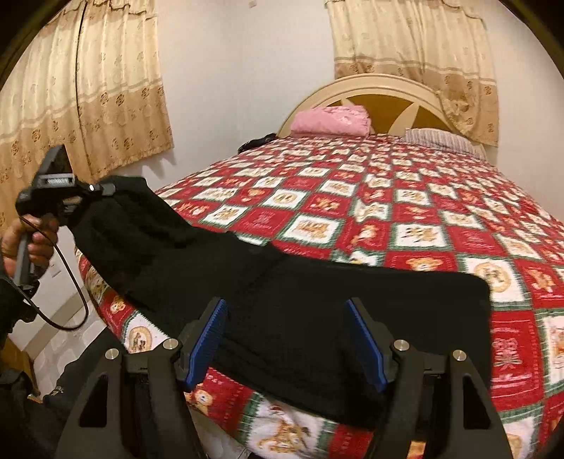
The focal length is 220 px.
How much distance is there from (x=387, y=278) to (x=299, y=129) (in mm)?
1504

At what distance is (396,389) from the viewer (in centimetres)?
4.8

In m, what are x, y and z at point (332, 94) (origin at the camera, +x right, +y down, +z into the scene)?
(0.413, -1.257, 1.491)

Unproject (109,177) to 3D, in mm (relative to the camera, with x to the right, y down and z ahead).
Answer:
(-254, -95, 229)

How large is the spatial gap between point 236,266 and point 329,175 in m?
0.41

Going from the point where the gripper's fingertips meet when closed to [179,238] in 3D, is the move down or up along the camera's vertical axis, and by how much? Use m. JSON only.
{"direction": "up", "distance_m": 0.044}

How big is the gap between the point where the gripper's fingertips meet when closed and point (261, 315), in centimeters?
6.9

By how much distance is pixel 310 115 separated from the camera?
1396 mm

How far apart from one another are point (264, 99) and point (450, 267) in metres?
2.19

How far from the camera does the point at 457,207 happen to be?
0.35m

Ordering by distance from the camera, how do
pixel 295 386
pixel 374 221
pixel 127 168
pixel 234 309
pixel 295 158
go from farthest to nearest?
pixel 127 168 → pixel 295 158 → pixel 374 221 → pixel 234 309 → pixel 295 386

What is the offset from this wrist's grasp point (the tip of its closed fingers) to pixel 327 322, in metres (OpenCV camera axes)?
(0.034, 0.028, 0.039)

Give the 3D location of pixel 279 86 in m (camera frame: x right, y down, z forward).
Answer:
(-0.048, -1.479, 1.673)

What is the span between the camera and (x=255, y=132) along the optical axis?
2.03m

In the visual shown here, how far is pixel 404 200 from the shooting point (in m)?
0.40

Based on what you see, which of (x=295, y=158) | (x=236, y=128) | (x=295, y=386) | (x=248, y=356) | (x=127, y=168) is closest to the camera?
(x=295, y=386)

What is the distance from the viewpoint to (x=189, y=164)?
1654 mm

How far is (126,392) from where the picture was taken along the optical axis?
4.7 centimetres

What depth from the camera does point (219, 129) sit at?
1.85 m

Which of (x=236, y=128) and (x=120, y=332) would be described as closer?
(x=120, y=332)

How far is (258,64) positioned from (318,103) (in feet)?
2.57

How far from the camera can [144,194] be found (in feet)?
0.87

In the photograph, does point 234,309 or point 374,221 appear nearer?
point 234,309

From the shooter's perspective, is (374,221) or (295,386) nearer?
(295,386)

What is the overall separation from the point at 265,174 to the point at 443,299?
0.59 m

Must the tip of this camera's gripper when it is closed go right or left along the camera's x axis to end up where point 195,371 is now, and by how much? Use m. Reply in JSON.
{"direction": "left", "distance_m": 0.033}

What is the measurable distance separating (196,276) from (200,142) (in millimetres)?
1842
